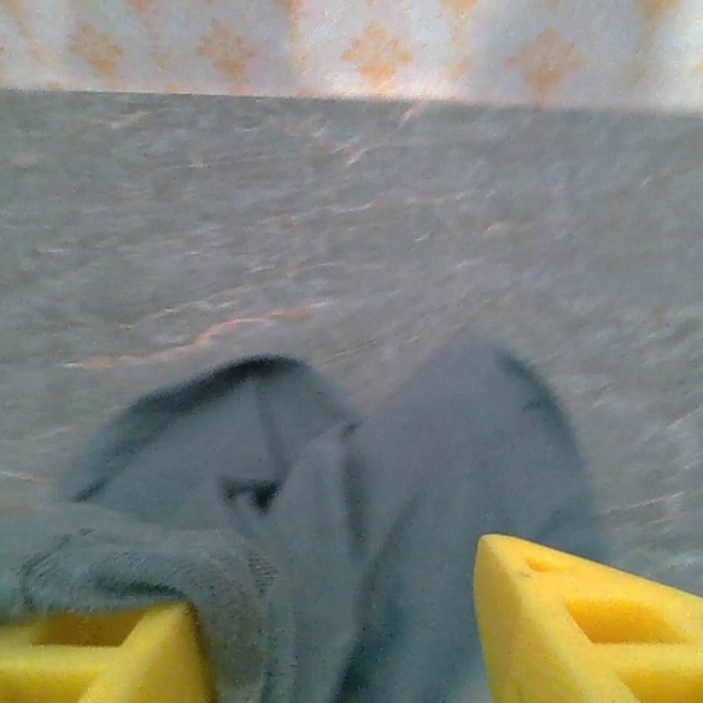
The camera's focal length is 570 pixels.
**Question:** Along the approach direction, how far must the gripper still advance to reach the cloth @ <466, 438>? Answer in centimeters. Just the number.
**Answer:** 20.1

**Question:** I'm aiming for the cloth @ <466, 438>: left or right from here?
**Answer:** right

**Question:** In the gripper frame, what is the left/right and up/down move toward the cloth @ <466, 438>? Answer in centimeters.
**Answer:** 6.3 to the right, then 11.7 down

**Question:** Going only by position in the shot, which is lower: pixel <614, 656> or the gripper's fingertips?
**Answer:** pixel <614, 656>

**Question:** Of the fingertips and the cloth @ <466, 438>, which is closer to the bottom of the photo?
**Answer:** the fingertips

